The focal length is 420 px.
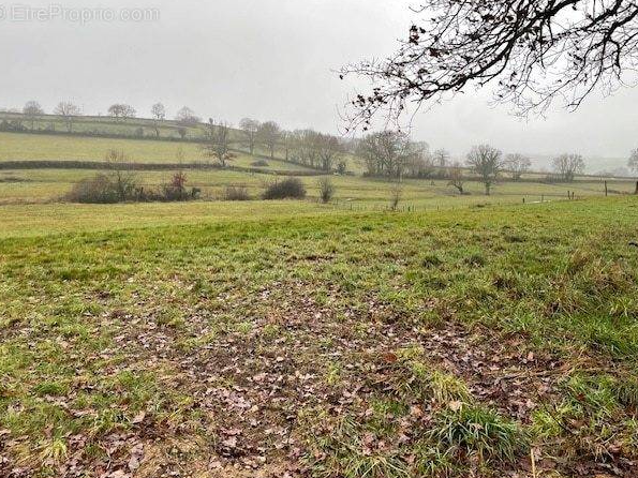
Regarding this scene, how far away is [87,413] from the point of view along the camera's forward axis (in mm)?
5319

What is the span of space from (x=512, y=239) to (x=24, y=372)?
13.0 meters

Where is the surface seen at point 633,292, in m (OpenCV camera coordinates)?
(5.45, 0.92, 7.39)

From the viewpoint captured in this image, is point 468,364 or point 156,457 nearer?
point 156,457

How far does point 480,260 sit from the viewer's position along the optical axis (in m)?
10.7

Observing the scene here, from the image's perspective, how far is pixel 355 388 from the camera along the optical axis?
5.73 m

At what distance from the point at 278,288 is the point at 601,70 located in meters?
8.14

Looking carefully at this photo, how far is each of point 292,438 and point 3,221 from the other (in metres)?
39.2

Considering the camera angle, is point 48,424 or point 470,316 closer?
point 48,424

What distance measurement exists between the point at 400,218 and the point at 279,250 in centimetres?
932

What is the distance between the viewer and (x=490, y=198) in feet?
224

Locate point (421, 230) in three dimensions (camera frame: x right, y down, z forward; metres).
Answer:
(3.90, -0.31, 16.05)

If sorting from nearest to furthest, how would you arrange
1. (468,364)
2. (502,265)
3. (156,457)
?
(156,457) < (468,364) < (502,265)

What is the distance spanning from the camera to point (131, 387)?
589 cm

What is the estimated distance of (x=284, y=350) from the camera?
689cm

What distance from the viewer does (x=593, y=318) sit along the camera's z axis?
6736mm

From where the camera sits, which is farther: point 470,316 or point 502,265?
point 502,265

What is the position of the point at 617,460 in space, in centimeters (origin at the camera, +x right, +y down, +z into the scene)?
(291, 216, 418)

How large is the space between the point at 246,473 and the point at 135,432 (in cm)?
153

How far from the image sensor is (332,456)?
454cm

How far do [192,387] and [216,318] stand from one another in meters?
2.43

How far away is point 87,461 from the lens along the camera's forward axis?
4563mm

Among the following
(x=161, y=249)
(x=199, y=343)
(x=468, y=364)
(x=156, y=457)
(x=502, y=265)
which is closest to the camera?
(x=156, y=457)
